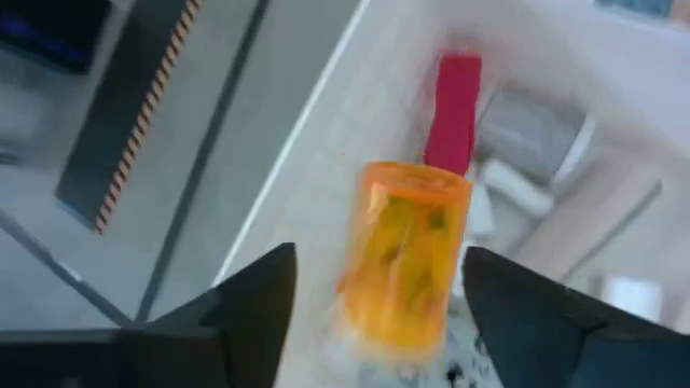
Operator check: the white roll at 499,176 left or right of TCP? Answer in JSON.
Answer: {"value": "right"}
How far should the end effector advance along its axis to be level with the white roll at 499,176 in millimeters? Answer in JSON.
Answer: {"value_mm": 250}
